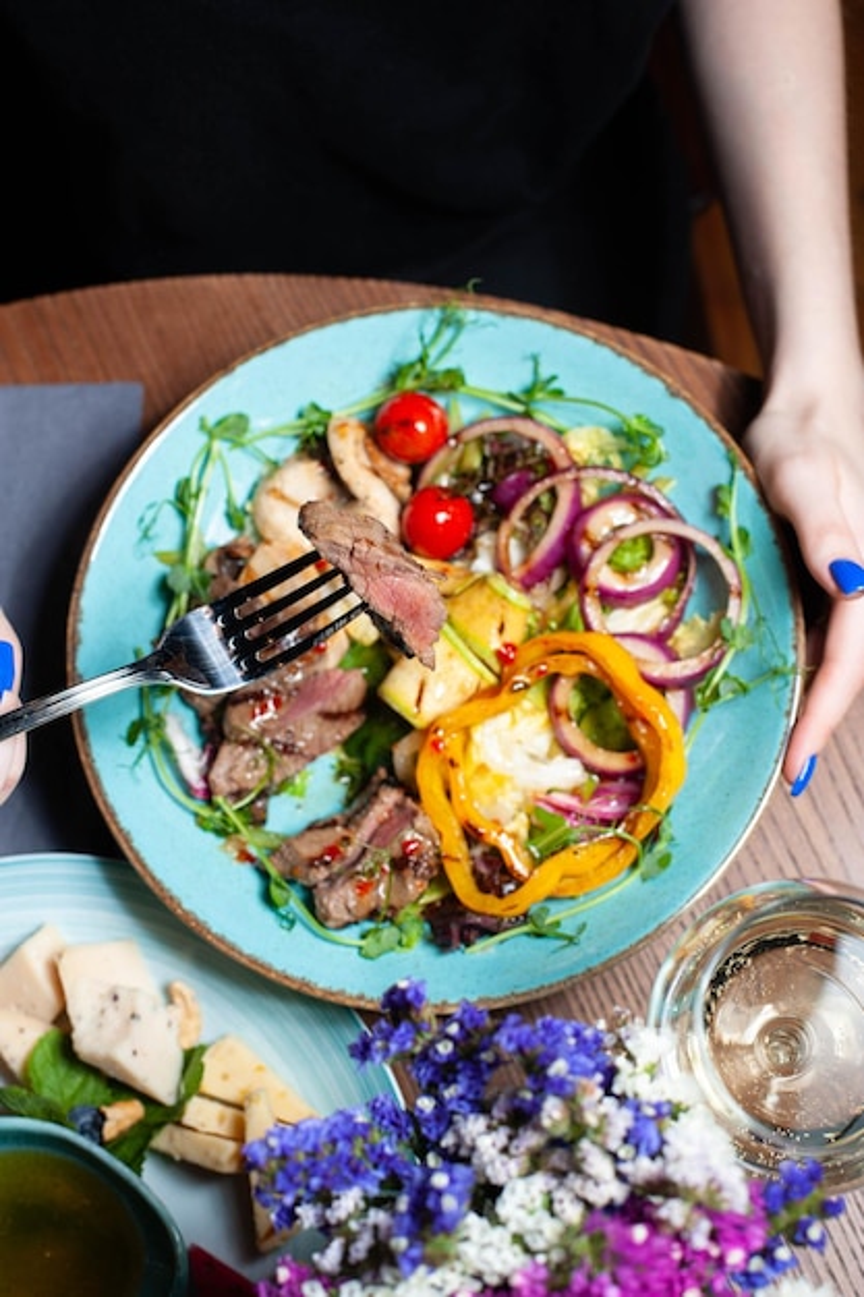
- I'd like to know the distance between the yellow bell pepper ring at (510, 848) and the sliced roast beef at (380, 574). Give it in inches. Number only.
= 4.6
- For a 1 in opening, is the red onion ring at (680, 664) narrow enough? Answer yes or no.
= no
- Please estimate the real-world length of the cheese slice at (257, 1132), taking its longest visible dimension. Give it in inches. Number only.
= 2.2
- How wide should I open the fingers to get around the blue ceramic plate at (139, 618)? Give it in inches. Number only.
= 10.6
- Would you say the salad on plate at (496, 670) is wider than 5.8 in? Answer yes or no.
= yes
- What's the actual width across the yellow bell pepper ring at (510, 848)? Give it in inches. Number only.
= 3.3
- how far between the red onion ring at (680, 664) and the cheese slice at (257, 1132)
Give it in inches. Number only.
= 9.1
